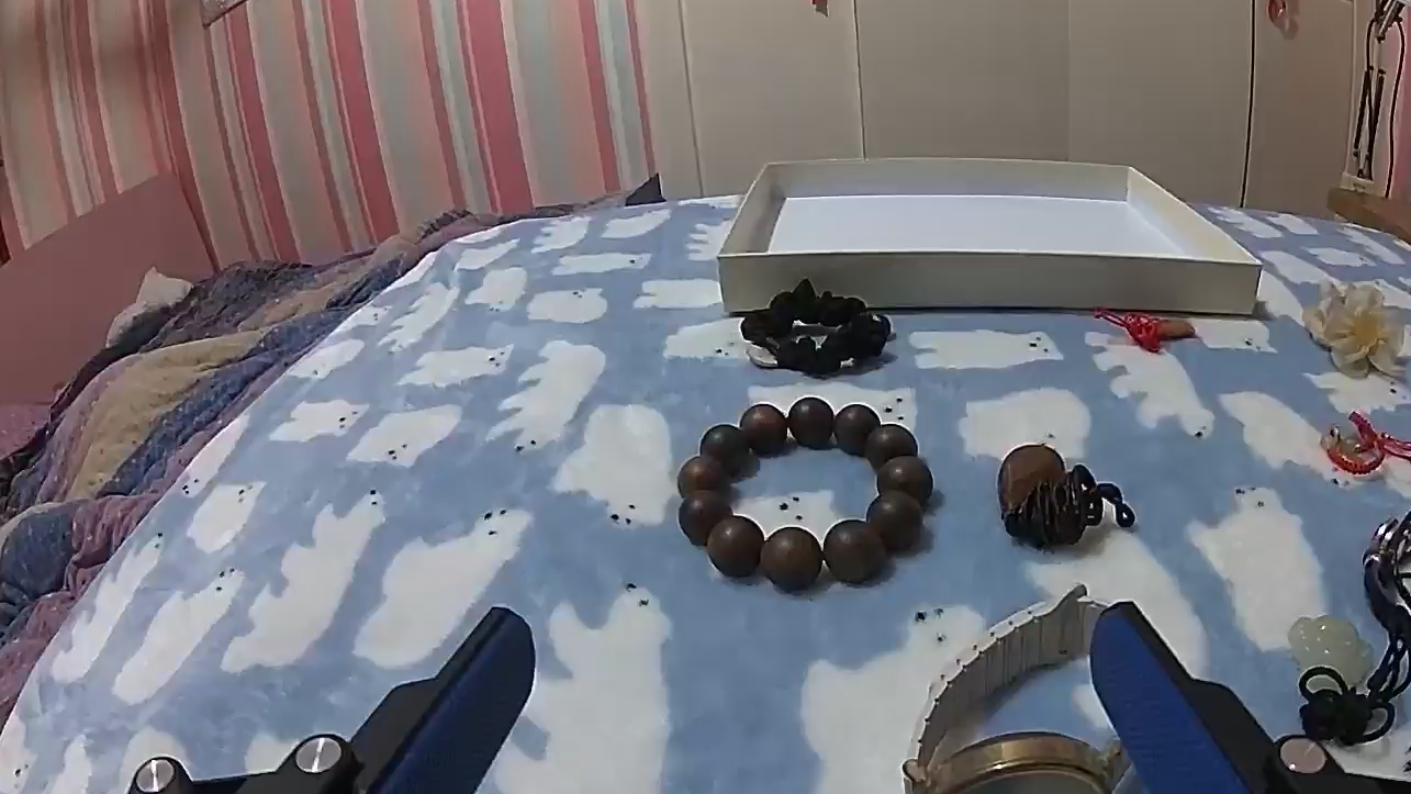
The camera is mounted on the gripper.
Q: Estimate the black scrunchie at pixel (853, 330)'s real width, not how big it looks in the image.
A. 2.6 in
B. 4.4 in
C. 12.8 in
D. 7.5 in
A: A
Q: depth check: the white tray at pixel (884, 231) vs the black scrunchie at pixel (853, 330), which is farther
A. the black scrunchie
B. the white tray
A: B
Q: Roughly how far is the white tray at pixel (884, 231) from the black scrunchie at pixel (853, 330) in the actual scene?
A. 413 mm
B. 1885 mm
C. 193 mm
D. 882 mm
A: C
